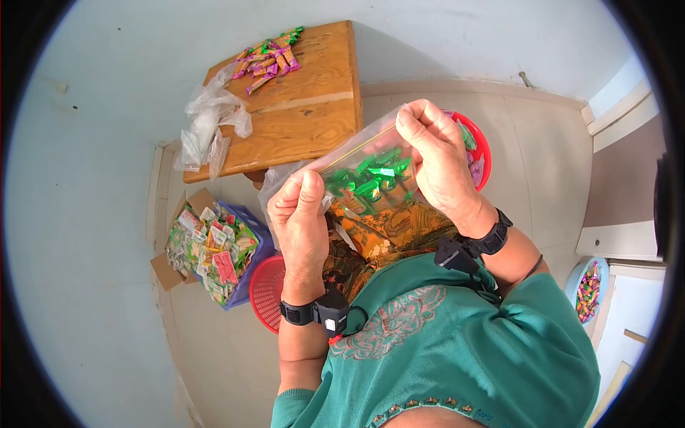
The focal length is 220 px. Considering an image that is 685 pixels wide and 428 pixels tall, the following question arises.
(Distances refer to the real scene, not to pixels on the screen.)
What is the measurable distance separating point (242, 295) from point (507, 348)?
982 millimetres

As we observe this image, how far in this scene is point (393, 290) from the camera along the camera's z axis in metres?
0.336

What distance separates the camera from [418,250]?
1.338 ft

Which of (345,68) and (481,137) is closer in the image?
(345,68)

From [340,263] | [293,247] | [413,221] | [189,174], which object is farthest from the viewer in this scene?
[189,174]

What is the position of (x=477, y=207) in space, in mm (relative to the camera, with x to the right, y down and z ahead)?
(150, -2, 203)

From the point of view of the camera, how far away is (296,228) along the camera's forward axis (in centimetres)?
21.4

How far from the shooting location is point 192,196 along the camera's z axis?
1.005 meters

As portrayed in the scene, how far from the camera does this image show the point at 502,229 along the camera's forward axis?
0.694 feet

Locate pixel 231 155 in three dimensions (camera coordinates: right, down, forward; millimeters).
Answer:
(-289, -143, 534)

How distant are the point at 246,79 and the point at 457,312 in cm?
78.5

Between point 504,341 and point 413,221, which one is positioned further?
point 413,221

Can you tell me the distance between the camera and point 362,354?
227 millimetres

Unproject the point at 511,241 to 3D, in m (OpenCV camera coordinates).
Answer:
(0.226, 0.043, 0.218)

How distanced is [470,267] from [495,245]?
0.048 meters

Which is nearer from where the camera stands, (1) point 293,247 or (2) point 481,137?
(1) point 293,247

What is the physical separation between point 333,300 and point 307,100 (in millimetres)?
464

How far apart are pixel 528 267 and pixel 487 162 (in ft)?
2.025

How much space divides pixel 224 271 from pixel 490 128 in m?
1.375

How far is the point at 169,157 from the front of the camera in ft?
4.211

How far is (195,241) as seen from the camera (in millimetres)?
812

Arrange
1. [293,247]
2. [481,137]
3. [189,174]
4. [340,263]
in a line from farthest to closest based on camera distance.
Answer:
[481,137]
[189,174]
[340,263]
[293,247]

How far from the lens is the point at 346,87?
1.568 feet
